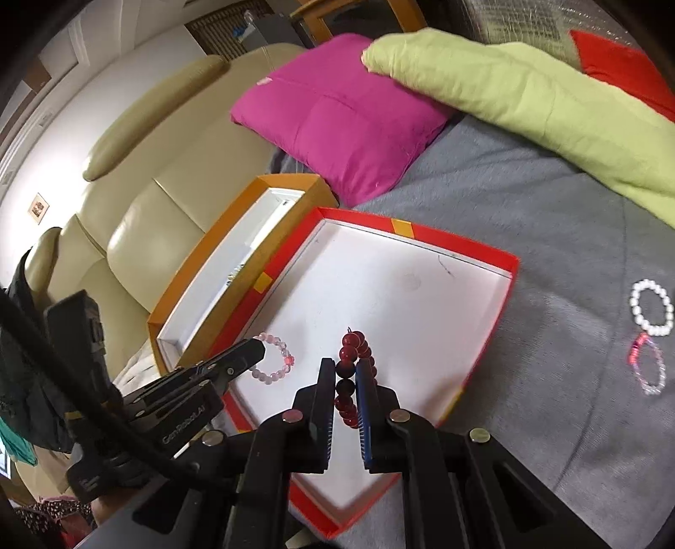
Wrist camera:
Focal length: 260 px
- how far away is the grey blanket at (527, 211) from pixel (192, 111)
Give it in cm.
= 73.4
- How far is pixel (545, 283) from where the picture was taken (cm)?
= 18.1
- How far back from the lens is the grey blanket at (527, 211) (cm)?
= 22.2
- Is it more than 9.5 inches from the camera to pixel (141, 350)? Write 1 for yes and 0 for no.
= 1
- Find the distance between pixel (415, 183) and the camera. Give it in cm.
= 30.3
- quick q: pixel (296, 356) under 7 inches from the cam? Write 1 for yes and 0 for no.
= 0
